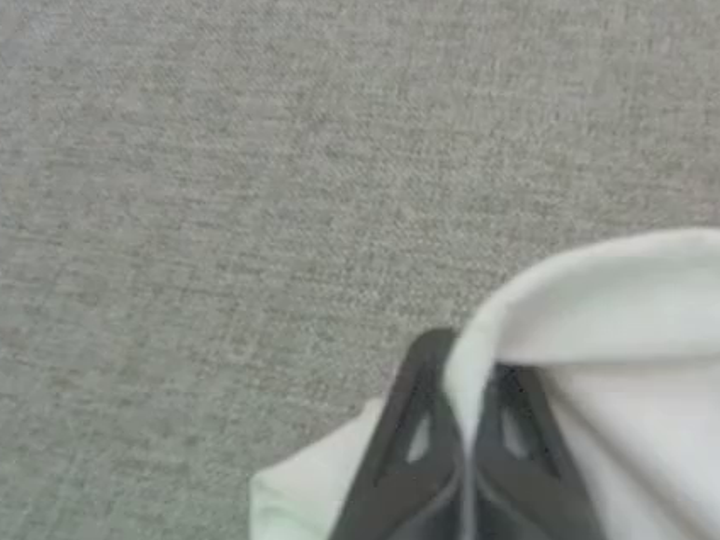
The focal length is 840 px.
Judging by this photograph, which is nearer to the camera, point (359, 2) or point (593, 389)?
point (593, 389)

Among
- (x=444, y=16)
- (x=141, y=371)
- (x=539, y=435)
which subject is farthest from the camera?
(x=444, y=16)

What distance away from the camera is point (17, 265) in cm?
13.2

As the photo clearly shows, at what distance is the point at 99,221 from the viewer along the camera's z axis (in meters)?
0.134

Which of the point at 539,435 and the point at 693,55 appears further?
the point at 693,55

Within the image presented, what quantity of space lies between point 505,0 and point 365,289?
6.4 cm

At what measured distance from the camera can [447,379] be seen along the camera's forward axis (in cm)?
9.4

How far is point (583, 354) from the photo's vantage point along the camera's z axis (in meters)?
0.099

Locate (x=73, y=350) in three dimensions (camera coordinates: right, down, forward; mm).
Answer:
(-41, 11, 121)

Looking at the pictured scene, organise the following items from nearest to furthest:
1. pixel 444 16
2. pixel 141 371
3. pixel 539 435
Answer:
pixel 539 435 → pixel 141 371 → pixel 444 16

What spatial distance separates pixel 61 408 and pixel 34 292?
0.021 meters

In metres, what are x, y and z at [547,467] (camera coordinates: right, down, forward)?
(0.019, 0.020, 0.083)

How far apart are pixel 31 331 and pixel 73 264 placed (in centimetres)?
1.2

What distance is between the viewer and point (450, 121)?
133mm

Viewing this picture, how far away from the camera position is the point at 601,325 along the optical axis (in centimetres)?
9.9

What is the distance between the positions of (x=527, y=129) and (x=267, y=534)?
0.235ft

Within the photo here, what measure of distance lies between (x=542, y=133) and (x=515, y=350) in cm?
4.3

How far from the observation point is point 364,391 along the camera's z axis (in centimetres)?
10.9

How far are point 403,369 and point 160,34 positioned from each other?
94mm

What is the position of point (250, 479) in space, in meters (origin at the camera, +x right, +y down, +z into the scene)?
(-0.014, 0.026, 0.105)

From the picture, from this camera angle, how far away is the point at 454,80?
0.138 meters

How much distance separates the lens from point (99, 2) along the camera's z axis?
16.8 cm
